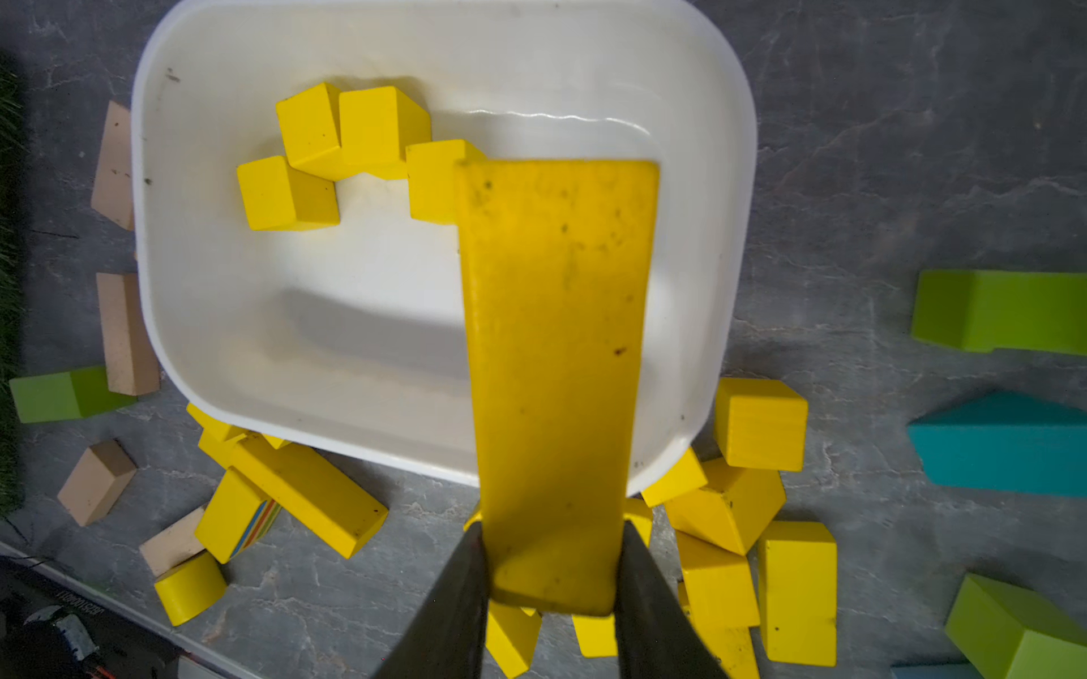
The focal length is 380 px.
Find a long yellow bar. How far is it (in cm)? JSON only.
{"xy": [556, 222], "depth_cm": 5.6}
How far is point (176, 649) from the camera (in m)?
0.300
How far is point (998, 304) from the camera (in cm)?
13.8
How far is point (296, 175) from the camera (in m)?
0.188
